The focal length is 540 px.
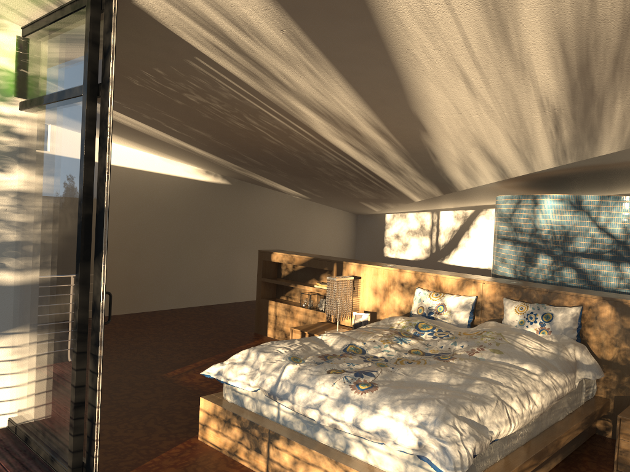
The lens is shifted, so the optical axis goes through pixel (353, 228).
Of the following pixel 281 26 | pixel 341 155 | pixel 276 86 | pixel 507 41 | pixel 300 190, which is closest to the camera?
pixel 507 41

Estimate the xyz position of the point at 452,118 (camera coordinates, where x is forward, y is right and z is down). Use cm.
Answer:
(378, 69, -76)

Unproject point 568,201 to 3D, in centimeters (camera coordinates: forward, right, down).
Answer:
(478, 189, -23)

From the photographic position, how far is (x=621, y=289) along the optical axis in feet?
14.9

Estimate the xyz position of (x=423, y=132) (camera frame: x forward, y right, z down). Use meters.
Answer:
(4.22, 0.55, -0.74)

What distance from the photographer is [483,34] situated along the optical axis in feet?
8.24

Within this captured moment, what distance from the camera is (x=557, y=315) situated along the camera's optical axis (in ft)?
12.5

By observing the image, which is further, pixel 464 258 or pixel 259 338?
pixel 464 258

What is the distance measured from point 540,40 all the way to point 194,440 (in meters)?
2.98

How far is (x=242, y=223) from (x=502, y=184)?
4.15 meters

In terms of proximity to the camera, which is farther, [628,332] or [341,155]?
[341,155]

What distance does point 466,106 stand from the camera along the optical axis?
349cm

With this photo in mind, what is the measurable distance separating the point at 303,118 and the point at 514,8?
2.38 m

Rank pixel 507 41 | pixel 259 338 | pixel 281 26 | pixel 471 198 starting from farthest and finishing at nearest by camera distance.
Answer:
pixel 471 198
pixel 259 338
pixel 281 26
pixel 507 41

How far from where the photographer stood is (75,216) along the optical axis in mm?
2777

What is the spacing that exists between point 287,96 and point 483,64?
5.06 feet

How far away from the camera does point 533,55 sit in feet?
8.65

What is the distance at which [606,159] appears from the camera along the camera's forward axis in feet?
14.1

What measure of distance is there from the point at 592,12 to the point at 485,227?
6.53 metres

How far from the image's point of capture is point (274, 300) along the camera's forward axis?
6.25 metres

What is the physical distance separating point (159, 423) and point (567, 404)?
263cm

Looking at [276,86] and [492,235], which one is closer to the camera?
[276,86]

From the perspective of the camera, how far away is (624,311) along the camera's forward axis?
3.72m
